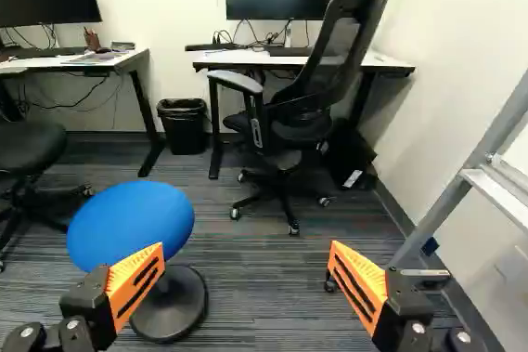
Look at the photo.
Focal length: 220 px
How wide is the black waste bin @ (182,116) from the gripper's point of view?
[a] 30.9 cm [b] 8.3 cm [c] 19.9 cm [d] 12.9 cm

a

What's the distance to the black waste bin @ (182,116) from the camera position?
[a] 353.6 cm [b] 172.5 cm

b

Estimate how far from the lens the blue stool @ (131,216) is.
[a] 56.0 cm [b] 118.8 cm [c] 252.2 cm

a

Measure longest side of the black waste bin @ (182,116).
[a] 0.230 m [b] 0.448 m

b

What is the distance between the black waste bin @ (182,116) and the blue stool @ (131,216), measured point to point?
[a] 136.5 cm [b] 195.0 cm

a

